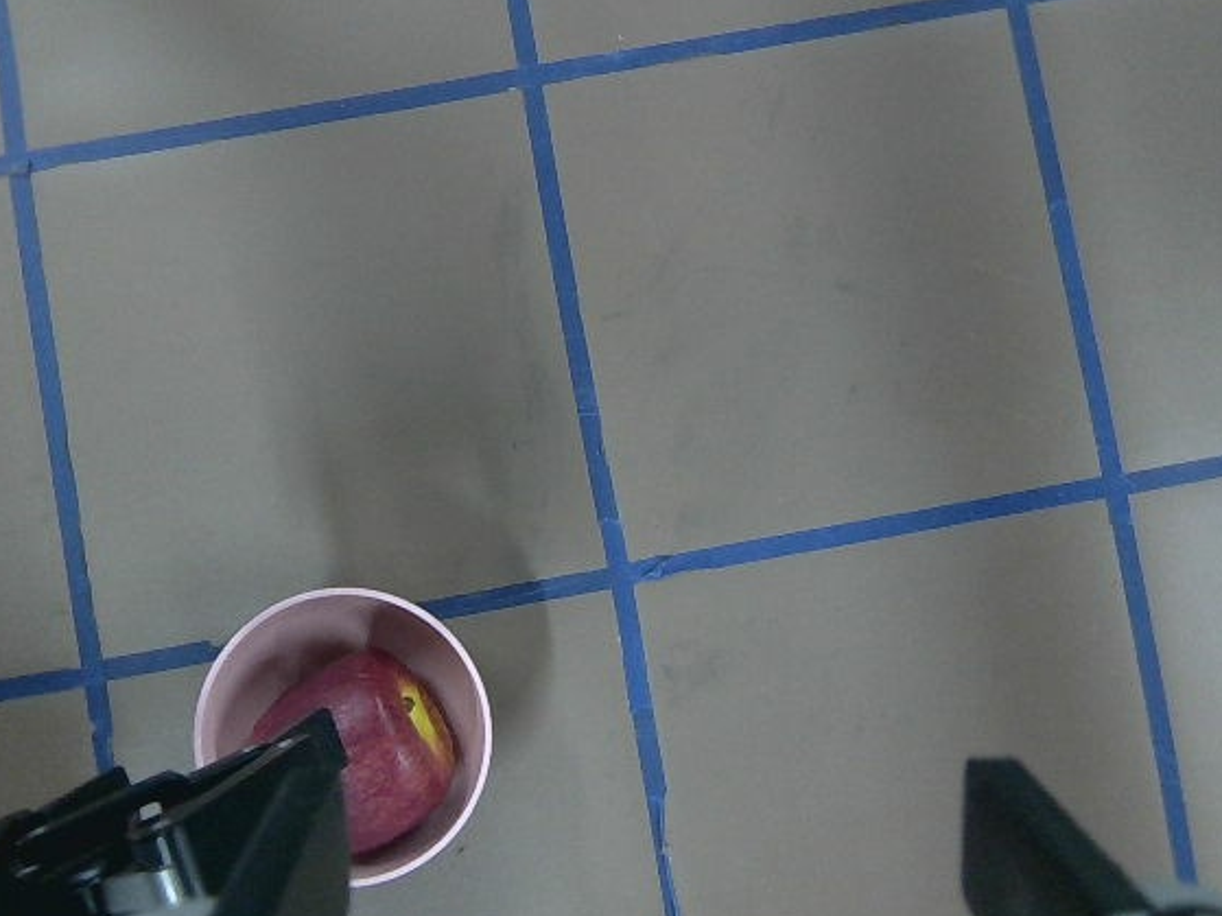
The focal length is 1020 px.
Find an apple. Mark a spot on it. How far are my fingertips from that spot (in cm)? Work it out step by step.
Where the fingertips would meet: pixel (648, 788), depth ≈ 16.0 cm
Apple: pixel (401, 746), depth ≈ 40.2 cm
Ahead = object depth - fingertip depth = 40.2 - 16.0 = 24.2 cm
Right of the fingertips ≈ -8.0 cm
Down from the fingertips ≈ 7.0 cm
Distance = sqrt(ahead^2 + right^2 + down^2) = sqrt(24.2^2 + (-8.0)^2 + 7.0^2) = 26.4 cm
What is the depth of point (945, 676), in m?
0.466
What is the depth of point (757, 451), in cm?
46.9
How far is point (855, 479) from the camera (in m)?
0.470
